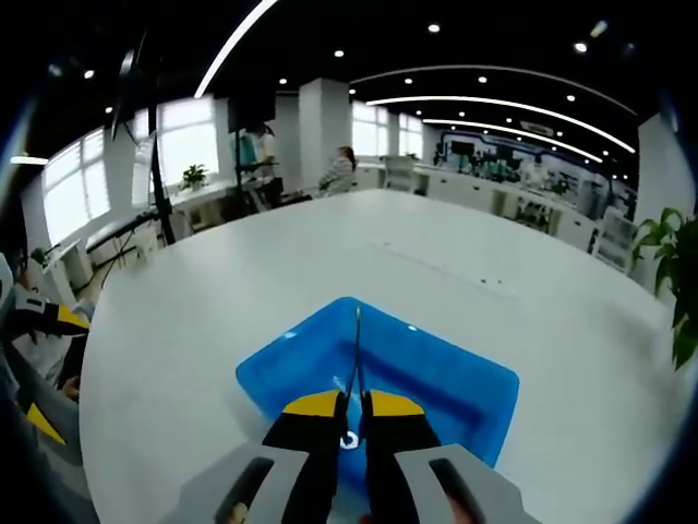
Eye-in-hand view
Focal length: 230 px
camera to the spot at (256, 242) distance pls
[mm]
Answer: about 468 millimetres
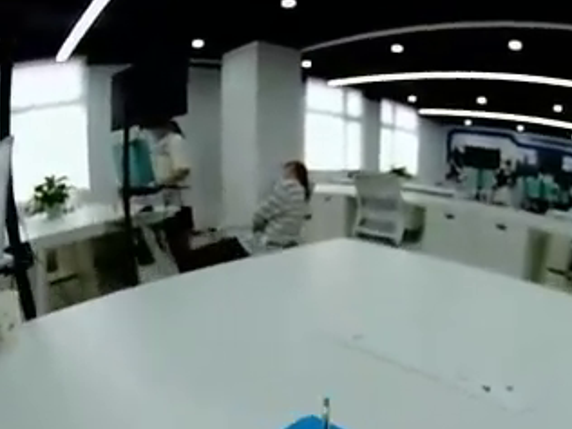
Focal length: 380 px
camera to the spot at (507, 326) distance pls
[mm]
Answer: about 549 millimetres
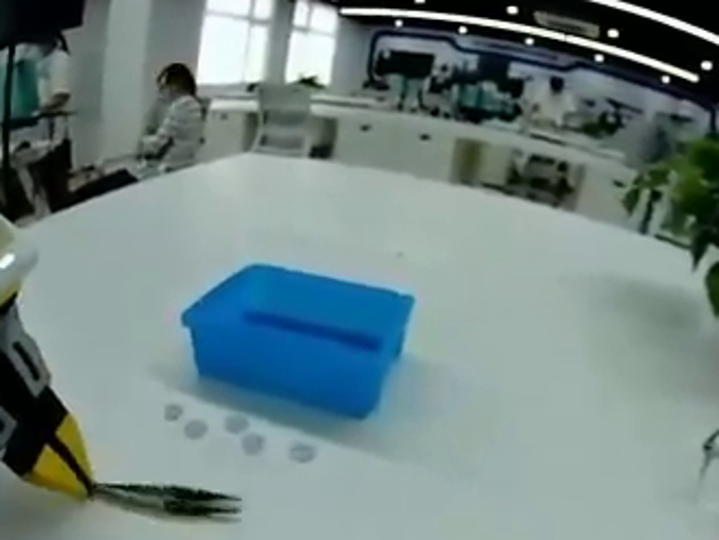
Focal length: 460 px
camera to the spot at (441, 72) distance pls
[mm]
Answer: about 5432 millimetres
